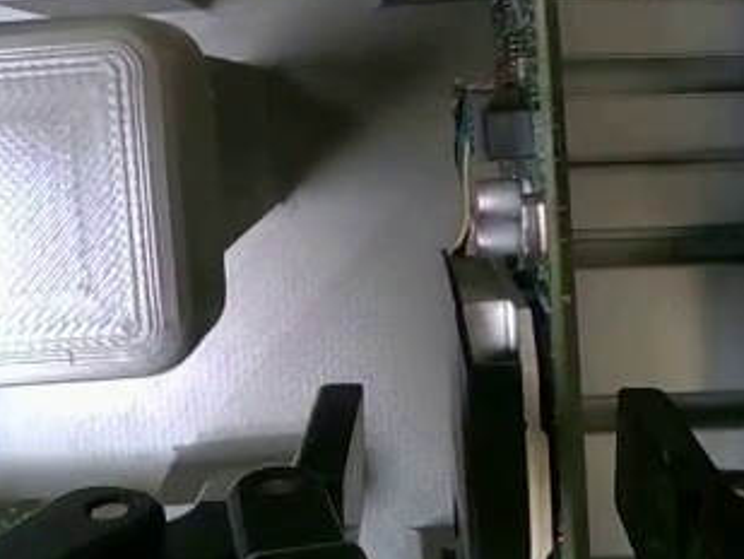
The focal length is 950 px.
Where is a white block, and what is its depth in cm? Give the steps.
Location: (10, 201)
Endpoints: (15, 21), (40, 382)
Size in pixels = √((40 − 15)² + (382 − 21)²) = 362 px
Actual size ≈ 2.8 cm
Distance = focal length × actual size ÷ size in pixels = 950 × 2.8 ÷ 362 = 7.3 cm
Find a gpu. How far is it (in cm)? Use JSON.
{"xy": [511, 167], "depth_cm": 14.3}
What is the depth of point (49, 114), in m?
0.072
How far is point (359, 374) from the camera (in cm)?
21.7
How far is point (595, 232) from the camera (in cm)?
22.0
